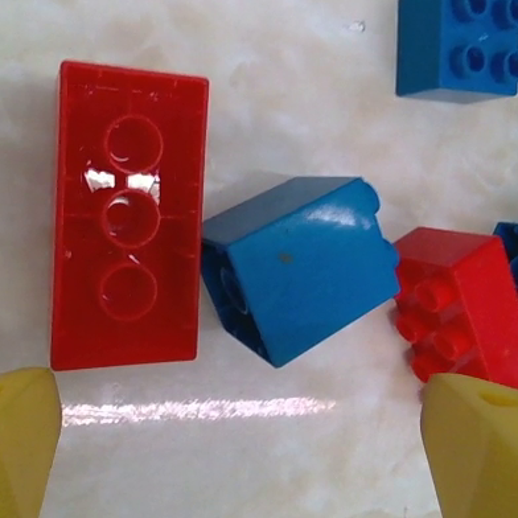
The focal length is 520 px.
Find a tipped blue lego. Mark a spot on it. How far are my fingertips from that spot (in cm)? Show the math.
Where the fingertips would meet: pixel (241, 397), depth ~ 9.4 cm
Tipped blue lego: pixel (292, 270), depth ~ 11.8 cm
Ahead = object depth - fingertip depth = 11.8 - 9.4 = 2.4 cm
Right of the fingertips ~ 1.2 cm
Down from the fingertips ~ -2.0 cm
Total distance = sqrt(ahead**2 + right**2 + down**2) = sqrt(2.4**2 + 1.2**2 + (-2.0)**2) = 3.3 cm
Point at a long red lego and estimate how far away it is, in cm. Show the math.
Position in the image: (128, 231)
Edge pixels: (124, 364), (134, 68)
Size in the image = sqrt((134 - 124)**2 + (364 - 68)**2) = 296 px
Actual size ~ 6.3 cm
Distance from the camera = focal length * actual size / size in the image = 520 * 6.3 / 296 = 11.1 cm
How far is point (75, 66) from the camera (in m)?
0.105
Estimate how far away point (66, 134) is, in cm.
10.6
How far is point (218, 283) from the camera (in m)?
0.136
